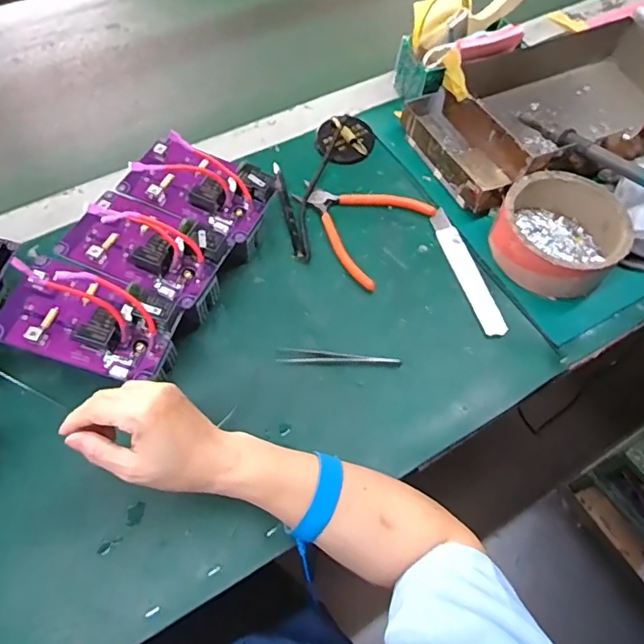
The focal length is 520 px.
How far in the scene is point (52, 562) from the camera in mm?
395

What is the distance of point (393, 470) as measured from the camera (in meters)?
0.431

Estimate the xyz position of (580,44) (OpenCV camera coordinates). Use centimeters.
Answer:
(32.0, -34.4, 64.9)

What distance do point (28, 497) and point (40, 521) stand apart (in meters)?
0.023

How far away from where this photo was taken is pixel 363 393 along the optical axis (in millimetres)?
467

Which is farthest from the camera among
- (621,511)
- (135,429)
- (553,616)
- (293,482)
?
(553,616)

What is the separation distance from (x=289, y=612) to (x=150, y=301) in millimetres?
361

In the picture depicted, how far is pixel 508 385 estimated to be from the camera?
476mm

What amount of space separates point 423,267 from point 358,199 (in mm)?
109

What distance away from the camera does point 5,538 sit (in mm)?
398

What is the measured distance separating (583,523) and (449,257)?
821 millimetres

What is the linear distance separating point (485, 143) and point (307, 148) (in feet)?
0.653

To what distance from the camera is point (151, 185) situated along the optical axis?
1.640 ft

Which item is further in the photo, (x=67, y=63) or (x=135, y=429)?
(x=67, y=63)

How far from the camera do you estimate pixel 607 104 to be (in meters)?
0.662

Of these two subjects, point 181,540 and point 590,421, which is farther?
point 590,421

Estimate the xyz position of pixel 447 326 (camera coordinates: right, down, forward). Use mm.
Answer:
(121, 4, 505)

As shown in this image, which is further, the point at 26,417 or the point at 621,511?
the point at 621,511

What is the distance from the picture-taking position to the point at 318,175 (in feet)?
1.913

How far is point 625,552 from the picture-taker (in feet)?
3.402

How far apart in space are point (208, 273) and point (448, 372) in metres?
0.236

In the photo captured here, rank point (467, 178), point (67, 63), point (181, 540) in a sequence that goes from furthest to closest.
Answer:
point (67, 63), point (467, 178), point (181, 540)

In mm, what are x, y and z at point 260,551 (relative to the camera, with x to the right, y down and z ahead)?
(-47, 177, 403)
